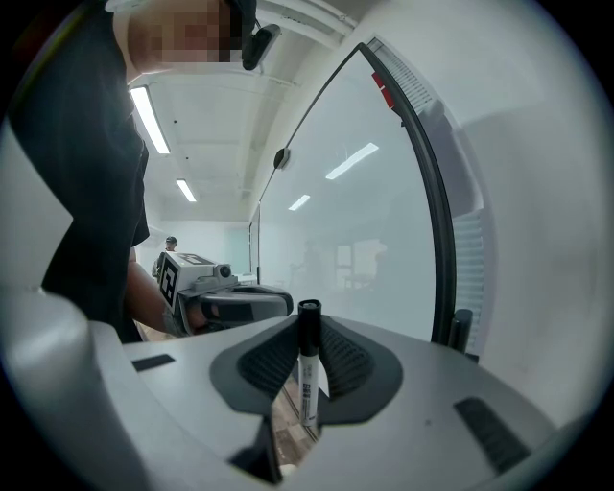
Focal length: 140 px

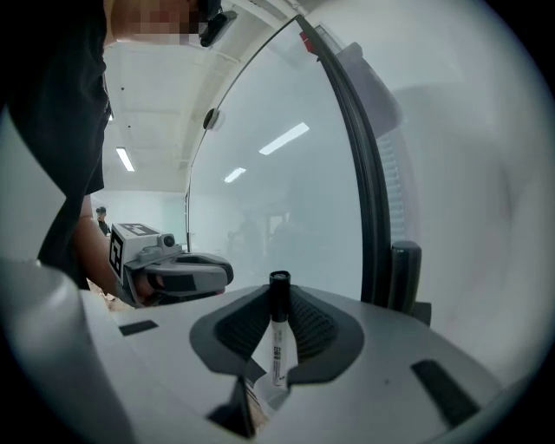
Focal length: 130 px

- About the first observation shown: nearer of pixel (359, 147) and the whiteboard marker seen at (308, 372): the whiteboard marker seen at (308, 372)
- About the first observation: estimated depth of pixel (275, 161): 62.8 cm
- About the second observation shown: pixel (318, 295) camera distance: 8.4 cm
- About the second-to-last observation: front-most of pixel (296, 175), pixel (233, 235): pixel (296, 175)
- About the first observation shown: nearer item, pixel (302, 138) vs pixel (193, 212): pixel (302, 138)
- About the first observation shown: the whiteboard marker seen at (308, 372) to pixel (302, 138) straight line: 60.5 cm
